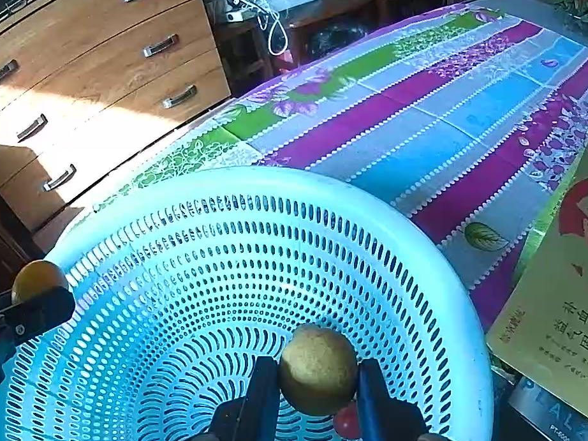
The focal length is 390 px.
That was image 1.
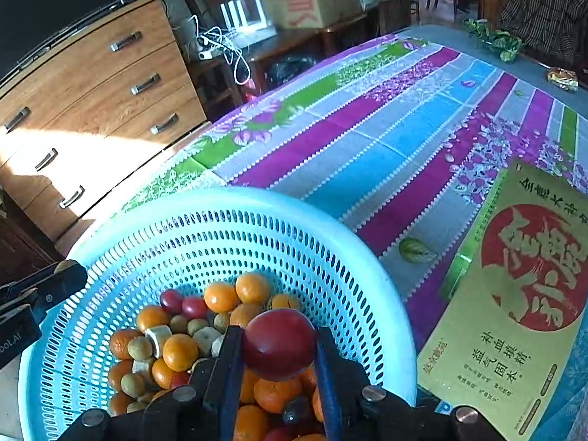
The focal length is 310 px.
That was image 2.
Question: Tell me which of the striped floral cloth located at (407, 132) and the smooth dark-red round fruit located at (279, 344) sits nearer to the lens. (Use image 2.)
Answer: the smooth dark-red round fruit

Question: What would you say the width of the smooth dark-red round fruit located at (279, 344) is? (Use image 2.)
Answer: 2.7 centimetres

